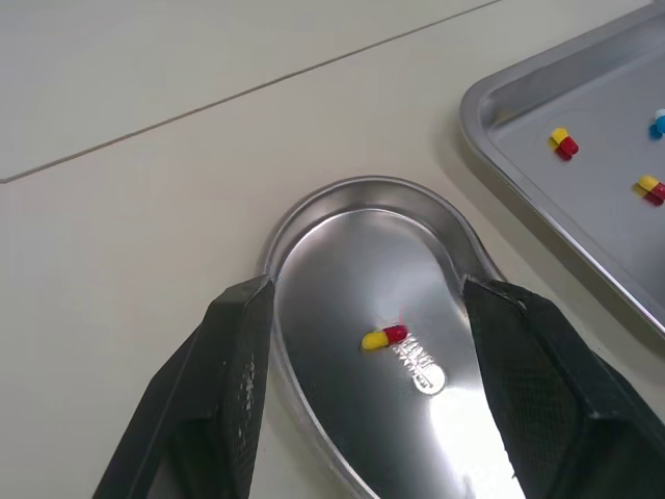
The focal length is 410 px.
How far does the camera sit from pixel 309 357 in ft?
0.598

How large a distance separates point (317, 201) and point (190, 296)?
0.078 metres

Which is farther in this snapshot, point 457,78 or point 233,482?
point 457,78

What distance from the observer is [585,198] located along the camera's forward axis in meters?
0.236

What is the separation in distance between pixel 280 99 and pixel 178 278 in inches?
5.36

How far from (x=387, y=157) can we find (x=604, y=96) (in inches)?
6.78

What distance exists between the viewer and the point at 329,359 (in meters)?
0.184

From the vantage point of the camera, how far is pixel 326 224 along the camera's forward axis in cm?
21.3

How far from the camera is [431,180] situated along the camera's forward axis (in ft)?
0.767

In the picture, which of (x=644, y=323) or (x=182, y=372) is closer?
(x=182, y=372)

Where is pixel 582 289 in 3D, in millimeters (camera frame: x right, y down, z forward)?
(125, 21, 206)

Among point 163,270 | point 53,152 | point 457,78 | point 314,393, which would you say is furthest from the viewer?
point 457,78

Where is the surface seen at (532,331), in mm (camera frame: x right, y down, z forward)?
(34, 14, 71)

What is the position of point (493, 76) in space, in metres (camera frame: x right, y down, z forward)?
(0.098, -0.106, 0.252)

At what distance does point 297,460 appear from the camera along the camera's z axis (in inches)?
6.34

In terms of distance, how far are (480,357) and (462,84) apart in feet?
0.760

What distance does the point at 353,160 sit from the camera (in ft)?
0.786

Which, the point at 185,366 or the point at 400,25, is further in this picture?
the point at 400,25

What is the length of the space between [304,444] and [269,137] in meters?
0.171

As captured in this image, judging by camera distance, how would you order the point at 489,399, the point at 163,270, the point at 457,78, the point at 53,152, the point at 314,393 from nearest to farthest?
1. the point at 489,399
2. the point at 314,393
3. the point at 163,270
4. the point at 53,152
5. the point at 457,78

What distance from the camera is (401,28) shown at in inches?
12.20

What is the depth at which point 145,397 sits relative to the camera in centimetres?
6.5

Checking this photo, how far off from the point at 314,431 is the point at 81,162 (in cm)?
20.1
